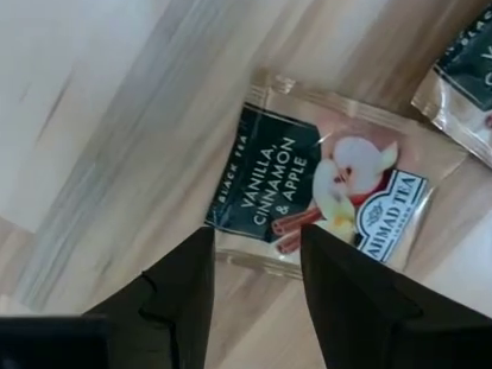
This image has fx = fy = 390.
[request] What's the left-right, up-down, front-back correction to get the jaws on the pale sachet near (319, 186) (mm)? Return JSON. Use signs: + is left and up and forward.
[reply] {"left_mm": -21, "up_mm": 8, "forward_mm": 25}
